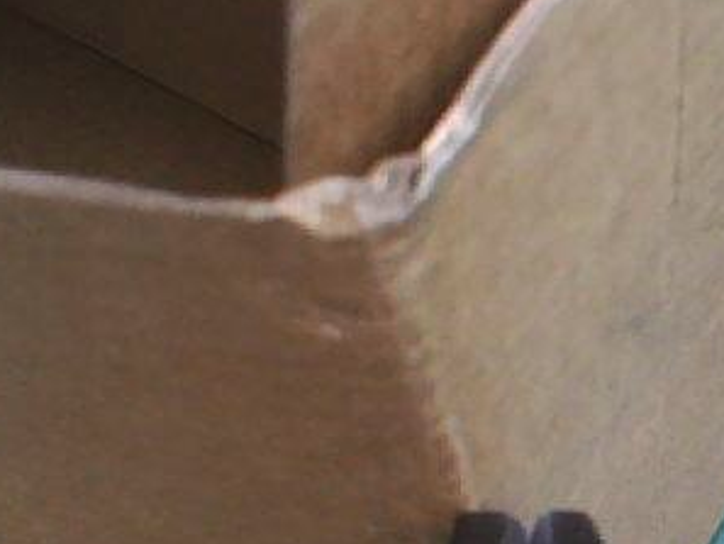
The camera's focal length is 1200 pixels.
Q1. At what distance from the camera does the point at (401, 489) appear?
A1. 11.5 cm

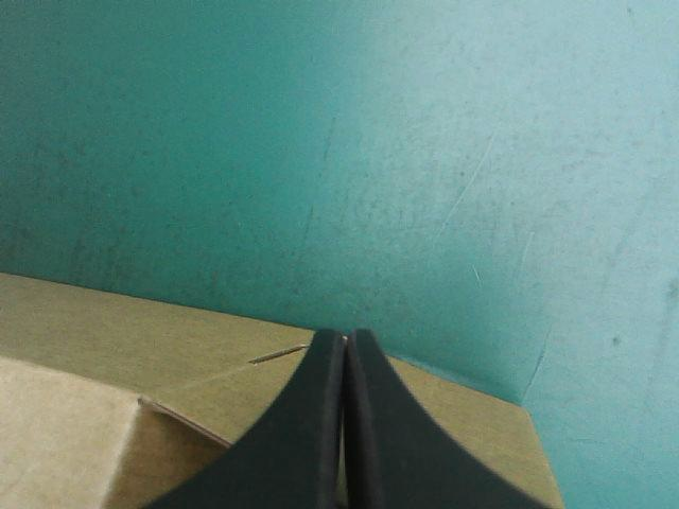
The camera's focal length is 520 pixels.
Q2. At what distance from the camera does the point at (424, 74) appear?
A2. 29.3 cm

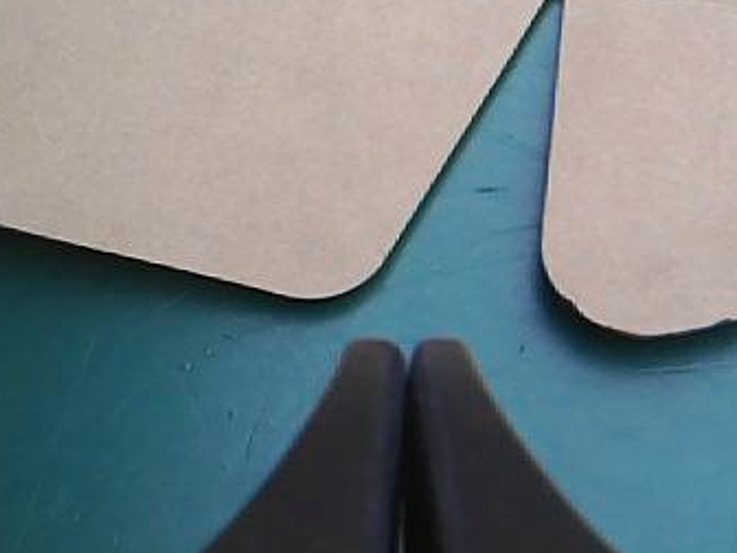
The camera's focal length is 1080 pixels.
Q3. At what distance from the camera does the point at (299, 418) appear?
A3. 23.0 cm

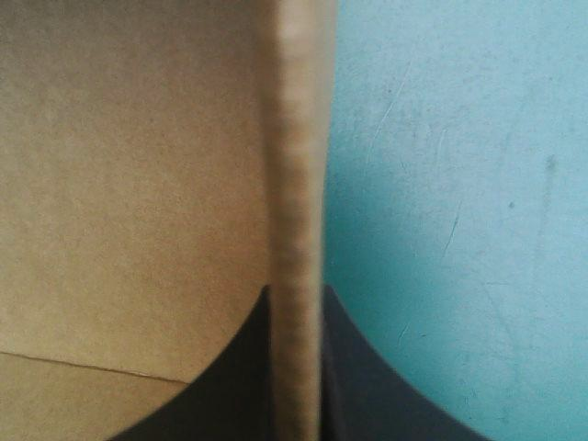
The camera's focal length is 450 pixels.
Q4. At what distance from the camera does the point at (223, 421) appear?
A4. 6.3 cm

